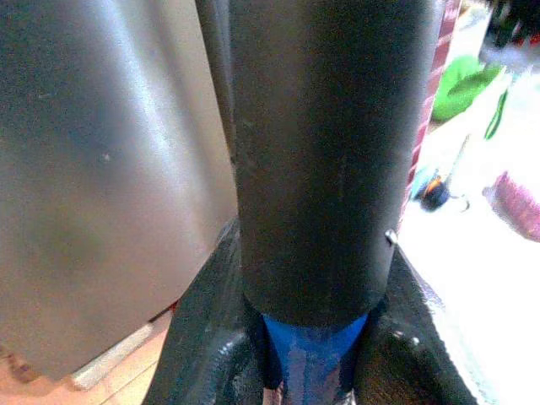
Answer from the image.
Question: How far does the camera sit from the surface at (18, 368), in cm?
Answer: 83.7 centimetres

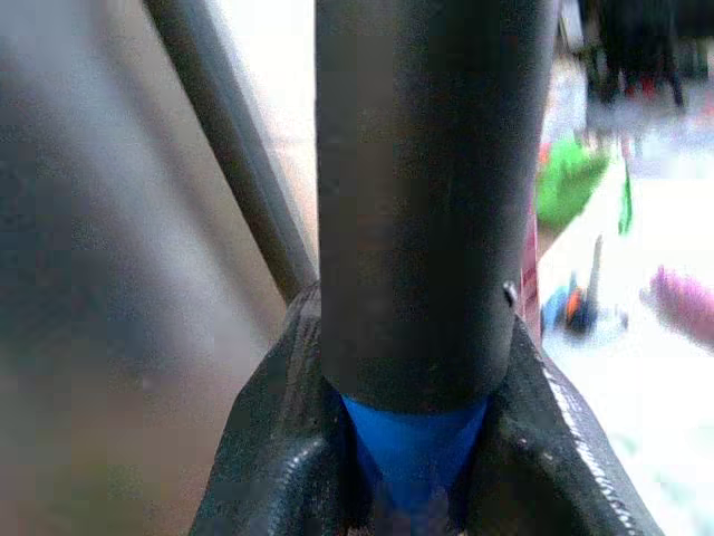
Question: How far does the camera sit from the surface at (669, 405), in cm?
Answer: 92.7 centimetres

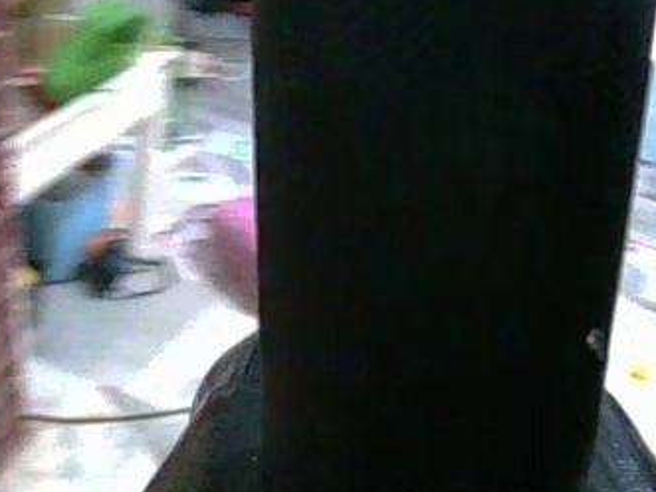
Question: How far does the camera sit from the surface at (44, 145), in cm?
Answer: 99.2 centimetres

